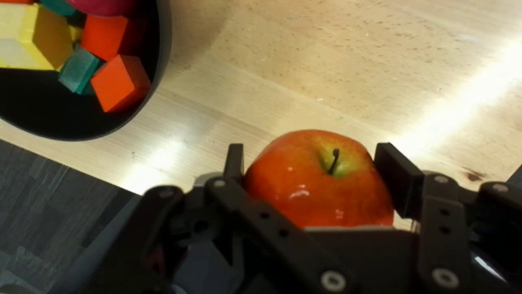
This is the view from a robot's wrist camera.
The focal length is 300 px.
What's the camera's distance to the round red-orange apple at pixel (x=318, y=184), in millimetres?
That's 132 millimetres.

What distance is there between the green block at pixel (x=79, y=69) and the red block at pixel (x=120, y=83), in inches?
That's roughly 1.5 inches.

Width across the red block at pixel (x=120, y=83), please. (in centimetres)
It measures about 4.2 centimetres.

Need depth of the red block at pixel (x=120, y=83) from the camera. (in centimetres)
21.6 centimetres from the camera.

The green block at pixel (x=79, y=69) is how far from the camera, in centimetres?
It's about 22.5 centimetres away.

